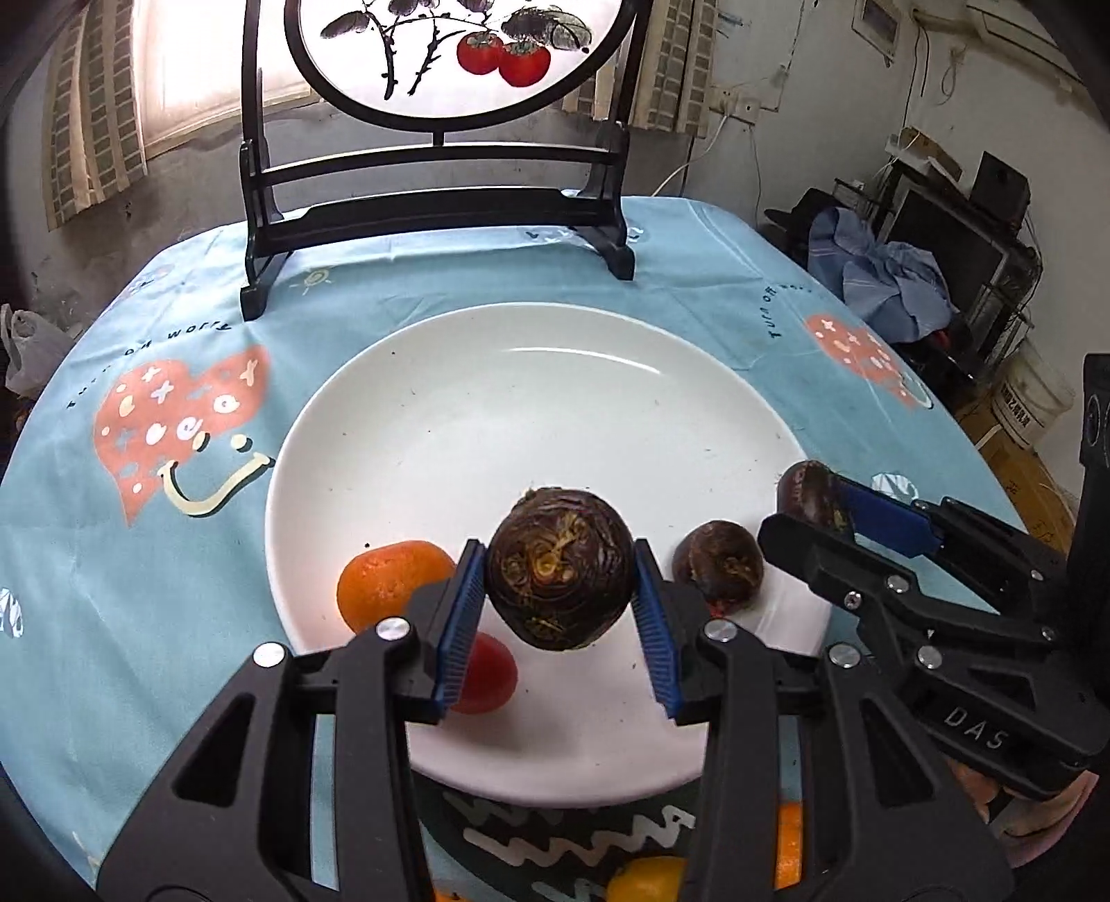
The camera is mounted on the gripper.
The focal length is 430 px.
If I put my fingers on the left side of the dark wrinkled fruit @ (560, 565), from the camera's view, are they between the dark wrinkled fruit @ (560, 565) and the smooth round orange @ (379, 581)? yes
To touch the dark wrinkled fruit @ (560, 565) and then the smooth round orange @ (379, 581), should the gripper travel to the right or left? left
